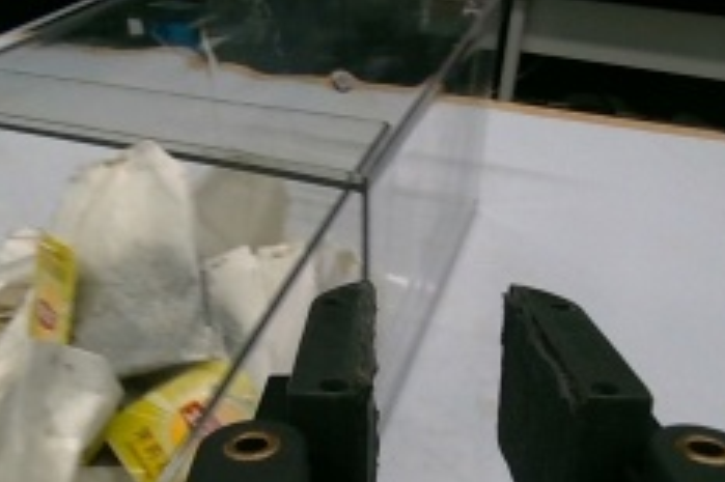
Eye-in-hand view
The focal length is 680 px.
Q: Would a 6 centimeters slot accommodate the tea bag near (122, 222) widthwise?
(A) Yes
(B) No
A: (A) Yes
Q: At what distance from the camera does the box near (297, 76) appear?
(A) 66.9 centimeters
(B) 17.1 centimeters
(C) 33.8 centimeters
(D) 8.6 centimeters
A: (C) 33.8 centimeters
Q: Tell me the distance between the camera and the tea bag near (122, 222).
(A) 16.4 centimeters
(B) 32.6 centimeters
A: (A) 16.4 centimeters
